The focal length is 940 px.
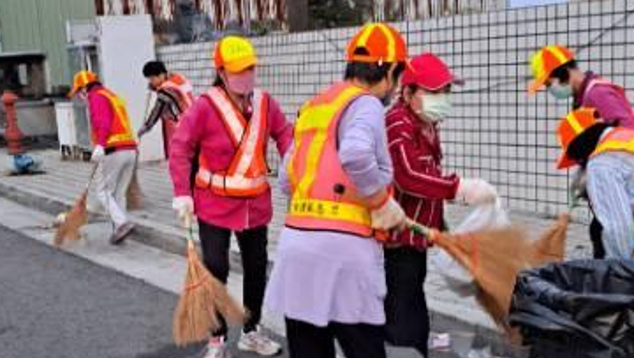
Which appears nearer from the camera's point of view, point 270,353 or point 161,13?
point 270,353

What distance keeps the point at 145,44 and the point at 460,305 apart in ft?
36.4

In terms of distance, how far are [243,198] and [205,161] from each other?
1.00ft

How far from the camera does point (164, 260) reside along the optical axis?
8.72 m

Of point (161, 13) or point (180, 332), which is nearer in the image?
point (180, 332)

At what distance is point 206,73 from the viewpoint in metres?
14.9

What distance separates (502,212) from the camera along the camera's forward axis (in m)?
4.51

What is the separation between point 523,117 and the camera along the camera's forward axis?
9.14 metres

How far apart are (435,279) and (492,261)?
2.68 metres

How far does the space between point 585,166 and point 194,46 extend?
12040 millimetres

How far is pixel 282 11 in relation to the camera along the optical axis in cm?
2986

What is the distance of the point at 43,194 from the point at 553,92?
8.98 meters

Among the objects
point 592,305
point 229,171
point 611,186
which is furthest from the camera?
point 229,171

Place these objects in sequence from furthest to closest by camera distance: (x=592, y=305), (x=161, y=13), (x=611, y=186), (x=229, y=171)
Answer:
(x=161, y=13) > (x=229, y=171) > (x=611, y=186) > (x=592, y=305)

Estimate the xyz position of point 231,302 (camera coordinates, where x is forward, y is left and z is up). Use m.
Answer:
(5.09, 0.46, -0.67)

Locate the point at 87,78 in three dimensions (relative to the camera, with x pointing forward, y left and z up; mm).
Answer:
(10242, 2489, 1084)

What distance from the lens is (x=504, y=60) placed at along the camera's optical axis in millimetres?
9393

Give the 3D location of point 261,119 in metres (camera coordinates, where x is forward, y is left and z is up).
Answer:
(5.34, 0.31, 0.34)

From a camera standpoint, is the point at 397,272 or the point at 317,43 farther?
the point at 317,43

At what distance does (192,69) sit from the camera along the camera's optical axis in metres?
15.4

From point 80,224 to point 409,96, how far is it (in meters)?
5.74

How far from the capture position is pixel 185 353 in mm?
5758

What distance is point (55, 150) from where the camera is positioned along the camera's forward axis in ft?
60.8
